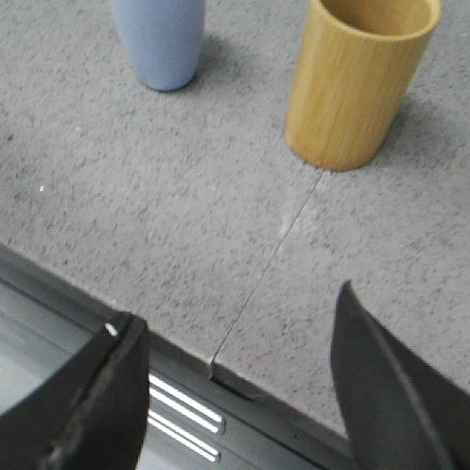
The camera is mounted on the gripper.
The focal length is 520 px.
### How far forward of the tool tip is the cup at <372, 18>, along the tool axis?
0.300 m.

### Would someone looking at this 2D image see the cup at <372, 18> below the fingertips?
Nope.

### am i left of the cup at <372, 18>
Yep.

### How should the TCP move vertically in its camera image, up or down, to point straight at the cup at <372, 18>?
Up.

